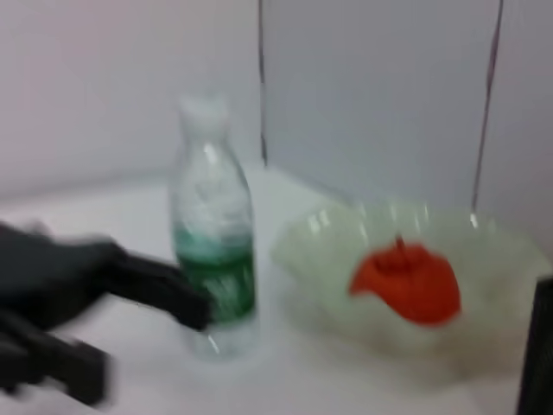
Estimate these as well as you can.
Work out how far the point at (229, 40) is from the camera's viewpoint.
(a) 1617 mm (b) 358 mm (c) 761 mm (d) 169 mm
(c) 761 mm
please estimate depth for the point at (501, 70)
(a) 465 mm (b) 149 mm (c) 318 mm (d) 218 mm
(a) 465 mm
Which is further off, the point at (490, 47) or the point at (207, 359)?
(a) the point at (207, 359) (b) the point at (490, 47)
(b) the point at (490, 47)
Can you tell how far the point at (284, 335) is from the camera?
(a) 415 mm (b) 211 mm
(a) 415 mm
Compute the depth of the point at (134, 90) in camera coordinates.
(a) 390 mm (b) 2510 mm (c) 725 mm (d) 1349 mm
(c) 725 mm
How far into the scene is the point at (264, 49), counting from the camera?
(a) 1750 mm (b) 1170 mm (c) 782 mm (d) 523 mm
(c) 782 mm
